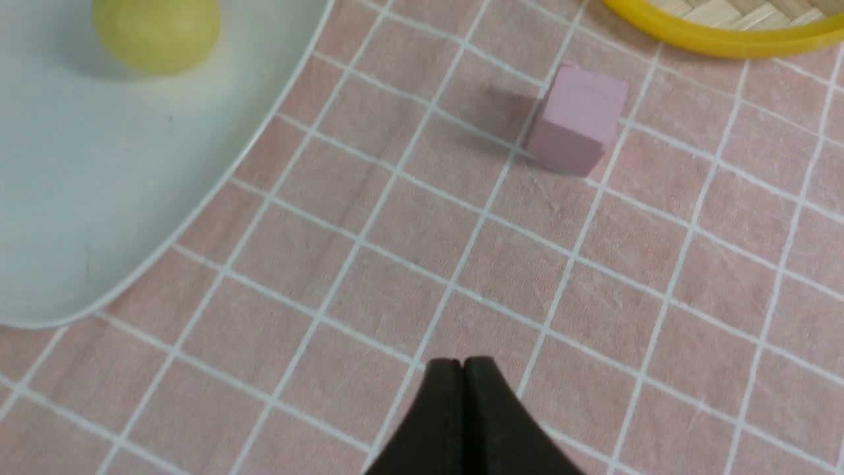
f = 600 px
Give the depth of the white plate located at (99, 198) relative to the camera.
Approx. 27.7 cm
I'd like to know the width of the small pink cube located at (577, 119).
Approx. 3.8 cm
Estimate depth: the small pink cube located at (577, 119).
Approx. 27.5 cm
